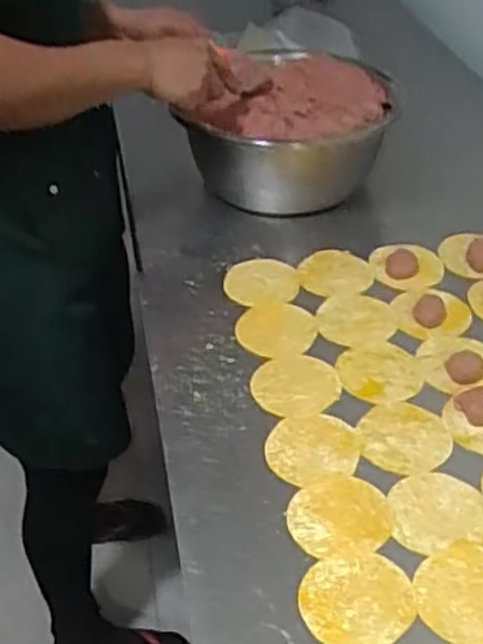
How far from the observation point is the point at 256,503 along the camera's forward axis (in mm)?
613

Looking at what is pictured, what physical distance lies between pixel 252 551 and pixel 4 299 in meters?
0.436

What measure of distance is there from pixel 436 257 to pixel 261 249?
0.665 ft

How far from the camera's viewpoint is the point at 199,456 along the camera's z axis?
2.150 ft

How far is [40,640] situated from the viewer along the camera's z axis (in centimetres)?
135.9

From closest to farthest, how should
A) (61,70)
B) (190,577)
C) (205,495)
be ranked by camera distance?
1. (190,577)
2. (205,495)
3. (61,70)

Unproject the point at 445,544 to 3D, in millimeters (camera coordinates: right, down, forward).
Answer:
(159, 173, 576)

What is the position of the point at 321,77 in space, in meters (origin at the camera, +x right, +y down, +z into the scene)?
(0.096, -0.292, 0.933)

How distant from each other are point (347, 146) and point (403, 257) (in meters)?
0.152

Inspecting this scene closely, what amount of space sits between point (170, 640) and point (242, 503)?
79.0 centimetres

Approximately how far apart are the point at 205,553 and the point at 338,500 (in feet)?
0.386

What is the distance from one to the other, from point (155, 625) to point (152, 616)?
0.76 inches

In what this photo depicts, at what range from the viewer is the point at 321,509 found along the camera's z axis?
60.6 centimetres

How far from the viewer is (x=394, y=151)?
919 millimetres

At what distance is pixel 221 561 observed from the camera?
571 mm

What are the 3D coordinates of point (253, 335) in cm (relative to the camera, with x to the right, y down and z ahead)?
(1.2, 1.4, 76.2)

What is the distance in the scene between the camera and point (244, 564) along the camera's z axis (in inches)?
22.38

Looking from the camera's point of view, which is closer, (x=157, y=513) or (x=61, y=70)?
(x=61, y=70)

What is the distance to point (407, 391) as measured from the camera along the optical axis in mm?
710

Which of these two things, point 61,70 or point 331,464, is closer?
point 331,464

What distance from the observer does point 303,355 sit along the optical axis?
0.744 metres

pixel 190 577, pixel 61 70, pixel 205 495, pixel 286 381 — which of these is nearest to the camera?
pixel 190 577
